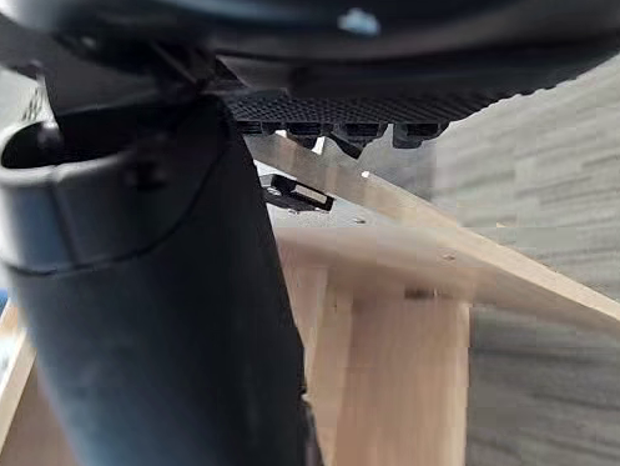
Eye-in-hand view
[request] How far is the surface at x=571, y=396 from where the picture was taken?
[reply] 27.9 inches
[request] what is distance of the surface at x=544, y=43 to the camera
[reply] 2.1 inches
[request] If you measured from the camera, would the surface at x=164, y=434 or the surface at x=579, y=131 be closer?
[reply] the surface at x=164, y=434
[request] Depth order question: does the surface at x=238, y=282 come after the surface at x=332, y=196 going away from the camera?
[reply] no
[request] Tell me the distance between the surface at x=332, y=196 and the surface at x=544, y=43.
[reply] 4.1 inches
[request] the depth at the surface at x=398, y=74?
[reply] 2.3 inches
